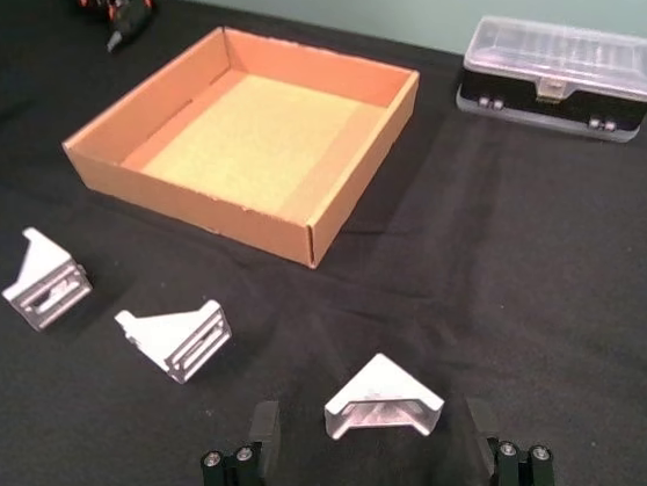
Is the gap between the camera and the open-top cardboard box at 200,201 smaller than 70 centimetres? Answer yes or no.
Yes.
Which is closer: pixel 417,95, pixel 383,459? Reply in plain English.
That would be pixel 383,459.
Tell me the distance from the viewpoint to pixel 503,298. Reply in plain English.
Pixel 503,298 sits about 28.7 centimetres away.
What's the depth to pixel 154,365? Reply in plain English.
The camera is 26.2 centimetres from pixel 154,365.
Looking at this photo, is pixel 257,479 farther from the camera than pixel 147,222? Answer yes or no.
No.
